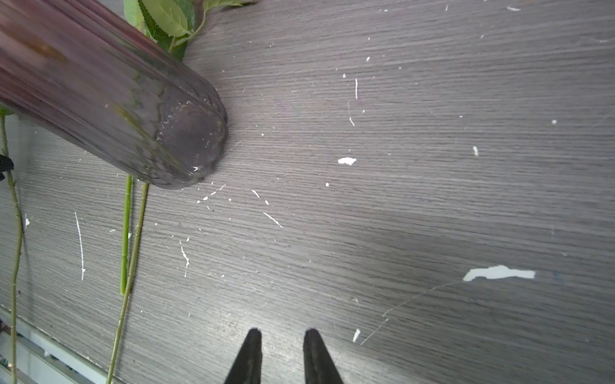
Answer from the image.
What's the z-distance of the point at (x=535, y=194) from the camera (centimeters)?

16.0

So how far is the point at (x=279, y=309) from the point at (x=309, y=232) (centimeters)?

5.9

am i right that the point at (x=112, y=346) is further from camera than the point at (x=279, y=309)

Yep

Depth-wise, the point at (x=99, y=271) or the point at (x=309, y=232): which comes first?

point at (x=309, y=232)

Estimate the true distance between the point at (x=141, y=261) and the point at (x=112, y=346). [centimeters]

7.9

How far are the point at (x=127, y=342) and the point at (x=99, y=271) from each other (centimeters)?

8.0

